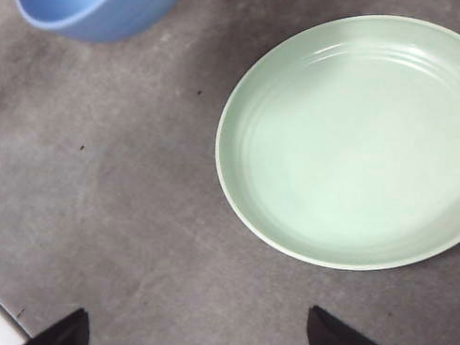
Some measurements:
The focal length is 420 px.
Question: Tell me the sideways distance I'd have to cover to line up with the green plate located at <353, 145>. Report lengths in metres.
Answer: right: 0.117 metres

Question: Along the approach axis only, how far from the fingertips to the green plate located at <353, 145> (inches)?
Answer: about 8.4 inches

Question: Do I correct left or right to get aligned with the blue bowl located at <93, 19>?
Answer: left

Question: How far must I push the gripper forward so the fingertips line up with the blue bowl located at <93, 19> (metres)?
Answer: about 0.167 metres

